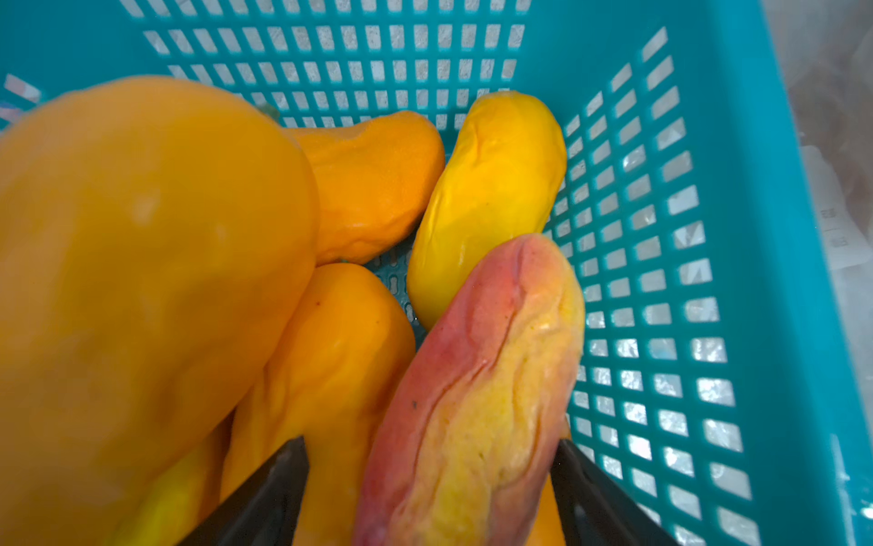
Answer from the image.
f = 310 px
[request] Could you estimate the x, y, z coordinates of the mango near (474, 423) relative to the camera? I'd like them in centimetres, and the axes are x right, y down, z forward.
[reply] (1.0, 3.2, 7.1)
